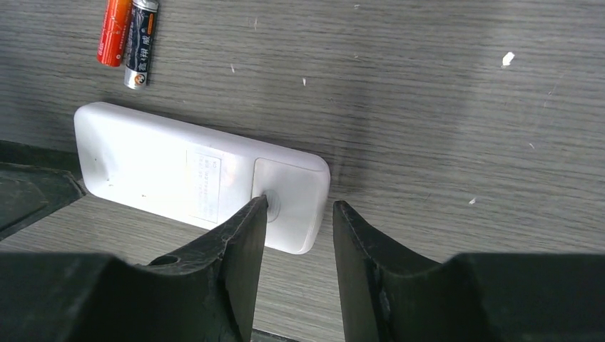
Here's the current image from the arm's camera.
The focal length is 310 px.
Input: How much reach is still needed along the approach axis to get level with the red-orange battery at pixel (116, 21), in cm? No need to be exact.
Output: about 6 cm
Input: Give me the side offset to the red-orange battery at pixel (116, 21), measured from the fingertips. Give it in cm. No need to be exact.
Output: 8 cm left
